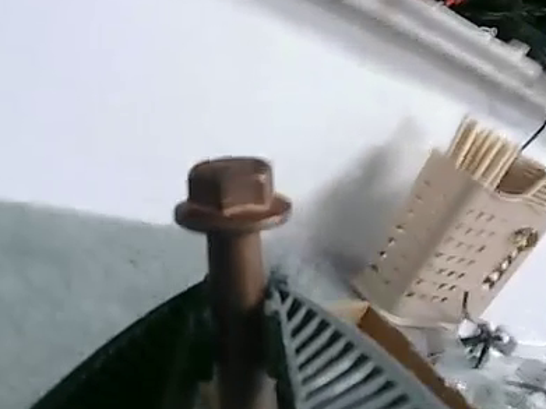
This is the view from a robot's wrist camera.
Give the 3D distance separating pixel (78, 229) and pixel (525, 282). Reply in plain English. From pixel (78, 229) to pixel (525, 282) it is 26.8 in.
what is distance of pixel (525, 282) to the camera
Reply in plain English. From the viewpoint of this photo, pixel (525, 282) is 35.9 in away.
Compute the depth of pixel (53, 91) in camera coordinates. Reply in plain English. Pixel (53, 91) has a depth from the camera of 17.2 in.
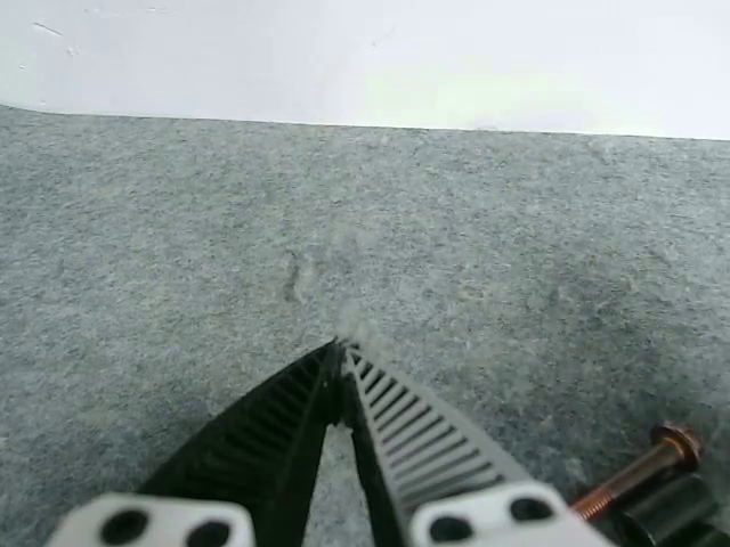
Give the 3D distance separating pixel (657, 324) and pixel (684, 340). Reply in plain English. From pixel (657, 324) to pixel (684, 340) it is 0.6 in.
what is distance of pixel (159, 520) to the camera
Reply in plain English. From the viewpoint of this photo, pixel (159, 520) is 2.8 in away.
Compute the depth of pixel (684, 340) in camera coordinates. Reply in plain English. Pixel (684, 340) has a depth from the camera of 10.0 in.
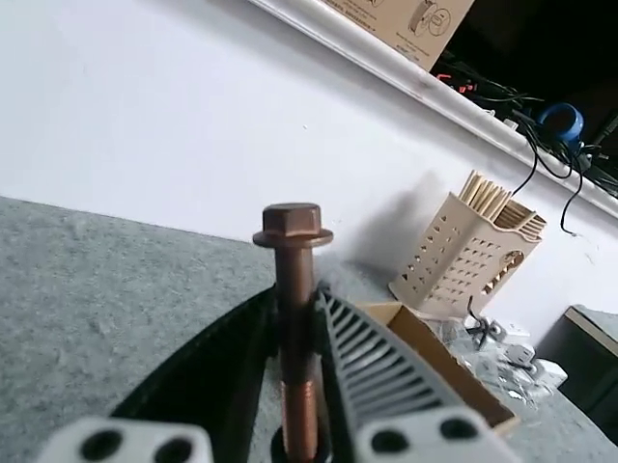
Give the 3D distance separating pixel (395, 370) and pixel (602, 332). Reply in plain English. From pixel (395, 370) to pixel (602, 332) it is 47.4 in.
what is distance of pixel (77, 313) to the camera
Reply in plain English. From the viewpoint of this photo, pixel (77, 313) is 11.9 in away.
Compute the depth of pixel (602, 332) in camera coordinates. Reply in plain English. Pixel (602, 332) has a depth from the camera of 41.7 in.
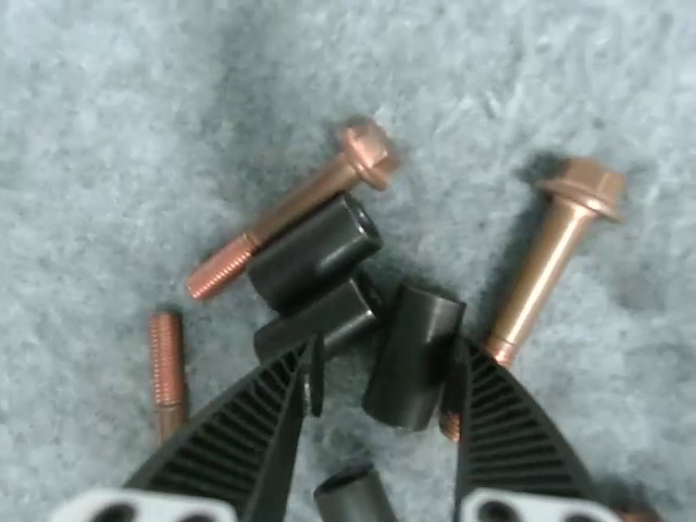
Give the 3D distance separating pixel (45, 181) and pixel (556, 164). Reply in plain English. From pixel (45, 181) to pixel (556, 164) it is 6.2 in.
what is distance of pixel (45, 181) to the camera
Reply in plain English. From the viewpoint of this photo, pixel (45, 181) is 6.4 in away.
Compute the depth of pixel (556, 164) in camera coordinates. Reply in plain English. Pixel (556, 164) has a depth from the camera of 4.8 in.
